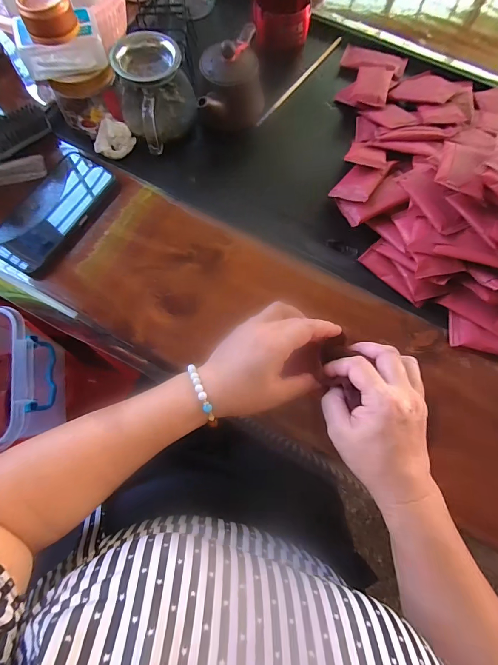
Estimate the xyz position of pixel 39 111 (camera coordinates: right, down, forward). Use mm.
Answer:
(-276, -291, 410)

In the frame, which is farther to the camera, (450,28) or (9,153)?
(450,28)

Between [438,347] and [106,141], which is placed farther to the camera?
[106,141]

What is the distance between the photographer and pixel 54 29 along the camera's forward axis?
1.081ft

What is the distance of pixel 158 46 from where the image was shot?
36.3cm

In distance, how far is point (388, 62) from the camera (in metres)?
0.467

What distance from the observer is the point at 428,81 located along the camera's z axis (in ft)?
1.513

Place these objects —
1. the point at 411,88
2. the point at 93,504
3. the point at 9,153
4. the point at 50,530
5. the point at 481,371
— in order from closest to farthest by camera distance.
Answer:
the point at 50,530
the point at 93,504
the point at 481,371
the point at 9,153
the point at 411,88

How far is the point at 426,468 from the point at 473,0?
667 mm

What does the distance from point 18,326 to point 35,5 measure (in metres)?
0.357

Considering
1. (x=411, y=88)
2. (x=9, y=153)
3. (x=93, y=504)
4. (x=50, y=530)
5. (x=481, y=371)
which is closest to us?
(x=50, y=530)

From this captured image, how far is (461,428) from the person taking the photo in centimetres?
34.5

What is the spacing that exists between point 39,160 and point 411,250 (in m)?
0.465

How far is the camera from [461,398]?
350mm

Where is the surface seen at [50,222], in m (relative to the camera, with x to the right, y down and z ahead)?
(-0.313, -0.173, 0.491)

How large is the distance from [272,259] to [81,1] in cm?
41.2

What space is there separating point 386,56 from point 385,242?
1.011 feet

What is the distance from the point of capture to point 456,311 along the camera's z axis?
0.365 metres

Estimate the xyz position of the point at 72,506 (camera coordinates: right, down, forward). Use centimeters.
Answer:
(-14.0, 13.7, 24.8)

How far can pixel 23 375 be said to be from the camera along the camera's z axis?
1.344 ft

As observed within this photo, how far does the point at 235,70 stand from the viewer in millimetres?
393

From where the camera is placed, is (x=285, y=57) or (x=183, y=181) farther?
(x=285, y=57)

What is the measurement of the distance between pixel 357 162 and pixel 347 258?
117mm
